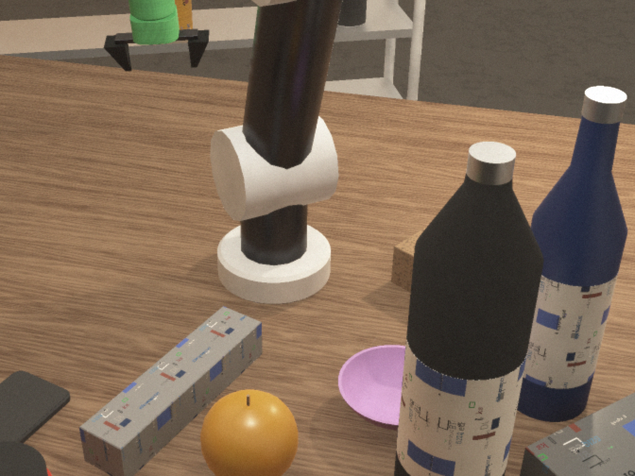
Not the pixel distance, the real one: how far is the bottle near (469, 326) from the box near (170, 394)? [cm]
=> 29.5 centimetres
How far does the camera sit from the box near (170, 394)? [cm]
=> 79.6 centimetres
Pixel (211, 223) is how far from the camera? [cm]
=> 110.5 centimetres
Compute the depth of the bottle near (469, 326) in camera coordinates. [cm]
=> 62.5 centimetres
I need to know which of pixel (482, 178) and pixel (104, 188) is farther from the camera.
=> pixel (104, 188)
Distance from camera: which is greater, pixel (553, 420) or pixel (155, 75)?
=> pixel (155, 75)
